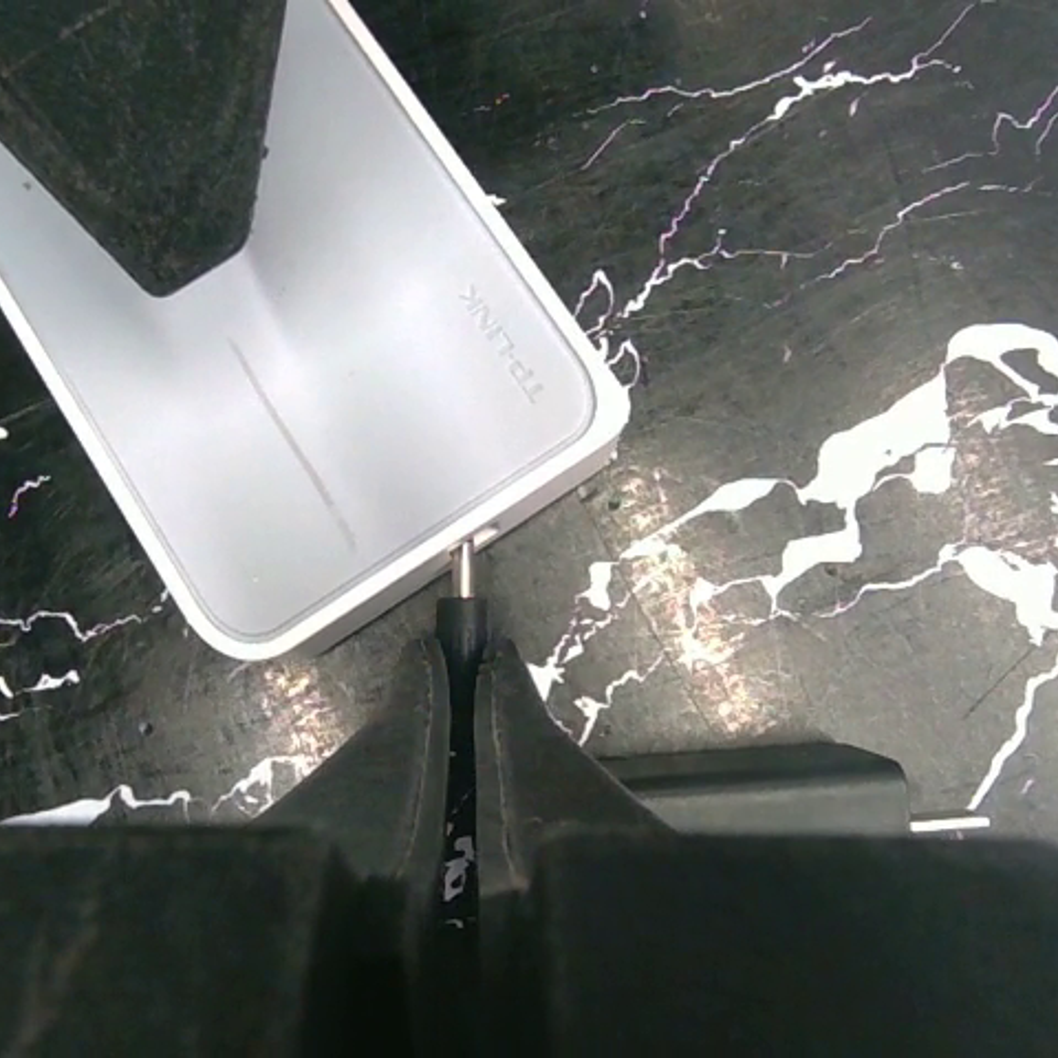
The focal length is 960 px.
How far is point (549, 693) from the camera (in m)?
0.158
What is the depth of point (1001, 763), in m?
0.155
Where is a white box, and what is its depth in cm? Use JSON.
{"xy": [360, 441], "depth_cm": 13.8}
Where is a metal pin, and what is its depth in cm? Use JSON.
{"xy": [461, 578], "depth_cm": 14.0}
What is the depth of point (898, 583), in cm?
15.8
